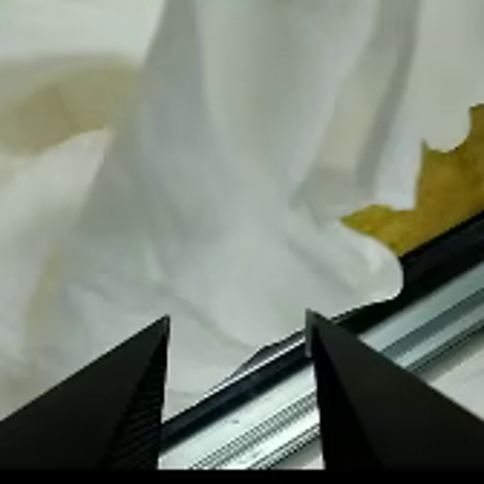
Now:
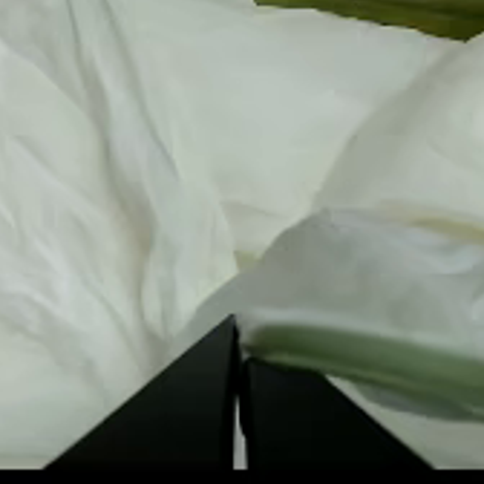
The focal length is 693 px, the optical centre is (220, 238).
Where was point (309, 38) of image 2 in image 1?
out of view
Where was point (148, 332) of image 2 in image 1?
out of view
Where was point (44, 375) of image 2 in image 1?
out of view
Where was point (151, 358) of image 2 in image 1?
out of view
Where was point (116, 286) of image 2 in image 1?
out of view
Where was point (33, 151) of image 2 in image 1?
out of view
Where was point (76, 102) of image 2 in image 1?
out of view
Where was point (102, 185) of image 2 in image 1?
out of view
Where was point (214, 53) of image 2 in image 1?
out of view
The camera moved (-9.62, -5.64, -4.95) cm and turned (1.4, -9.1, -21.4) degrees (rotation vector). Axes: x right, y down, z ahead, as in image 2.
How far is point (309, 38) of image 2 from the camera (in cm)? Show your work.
Match in image 1: out of view, so can't triangulate
Depth ≈ 33.7 cm
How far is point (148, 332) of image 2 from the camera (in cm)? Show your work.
Match in image 1: out of view, so can't triangulate
Depth ≈ 31.7 cm
